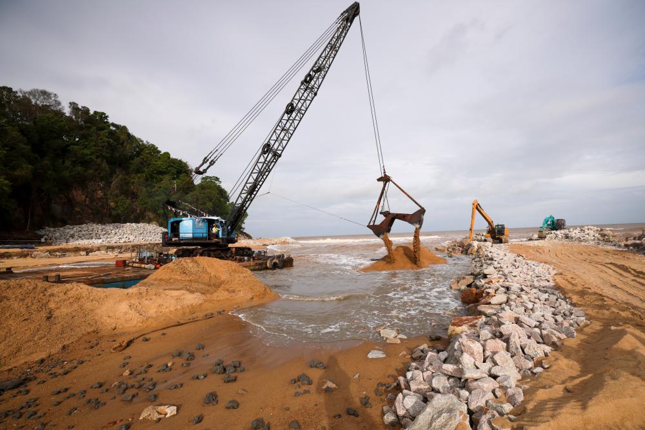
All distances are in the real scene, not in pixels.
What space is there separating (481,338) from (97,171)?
199 feet

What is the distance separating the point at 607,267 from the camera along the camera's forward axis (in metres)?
12.3

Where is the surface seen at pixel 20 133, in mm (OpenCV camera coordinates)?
(-40435, -10985, 35844)

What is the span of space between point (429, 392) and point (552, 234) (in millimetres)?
39745

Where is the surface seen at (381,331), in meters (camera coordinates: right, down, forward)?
(1.52, 2.99, 6.88)

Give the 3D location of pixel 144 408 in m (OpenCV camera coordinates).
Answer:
(-2.64, 2.88, 3.98)

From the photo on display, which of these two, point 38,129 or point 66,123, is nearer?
point 38,129

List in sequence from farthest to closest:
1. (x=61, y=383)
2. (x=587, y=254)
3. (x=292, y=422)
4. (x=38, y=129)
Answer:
(x=38, y=129)
(x=587, y=254)
(x=61, y=383)
(x=292, y=422)

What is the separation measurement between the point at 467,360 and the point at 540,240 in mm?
33902

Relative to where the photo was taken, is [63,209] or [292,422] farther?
[63,209]

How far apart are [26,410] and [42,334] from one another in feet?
9.95

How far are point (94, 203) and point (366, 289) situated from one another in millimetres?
51491

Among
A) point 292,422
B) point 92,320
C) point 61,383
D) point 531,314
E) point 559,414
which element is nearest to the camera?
point 559,414

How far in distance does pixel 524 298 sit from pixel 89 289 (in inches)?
485

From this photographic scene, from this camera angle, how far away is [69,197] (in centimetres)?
4150

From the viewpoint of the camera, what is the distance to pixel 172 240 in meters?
18.1

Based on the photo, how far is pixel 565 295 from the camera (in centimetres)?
763

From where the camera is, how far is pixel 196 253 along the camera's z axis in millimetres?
18281

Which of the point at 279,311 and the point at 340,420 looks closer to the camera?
the point at 340,420

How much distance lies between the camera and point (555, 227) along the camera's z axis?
3884cm

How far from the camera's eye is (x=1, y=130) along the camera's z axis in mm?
31641

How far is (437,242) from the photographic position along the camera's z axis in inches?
1973

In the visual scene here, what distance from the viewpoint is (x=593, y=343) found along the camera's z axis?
446 cm
